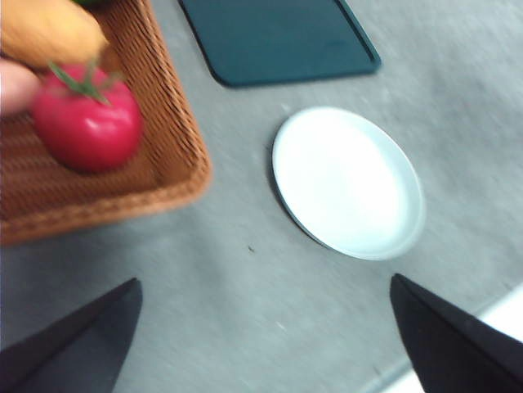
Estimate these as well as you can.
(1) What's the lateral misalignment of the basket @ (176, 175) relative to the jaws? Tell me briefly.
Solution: 8.0 centimetres left to line up with the basket.
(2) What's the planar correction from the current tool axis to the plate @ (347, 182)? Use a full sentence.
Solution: It's 9.2 centimetres right and 6.4 centimetres down in the gripper's frame.
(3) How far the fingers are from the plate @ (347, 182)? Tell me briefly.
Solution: 32.4 centimetres.
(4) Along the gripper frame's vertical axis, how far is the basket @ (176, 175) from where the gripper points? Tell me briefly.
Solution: It's 2.4 centimetres down in the gripper's frame.
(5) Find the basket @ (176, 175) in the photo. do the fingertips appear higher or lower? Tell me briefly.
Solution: In the photo, the fingertips appear lower than the basket @ (176, 175).
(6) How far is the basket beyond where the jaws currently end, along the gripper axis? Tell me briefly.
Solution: 20.0 centimetres or so.
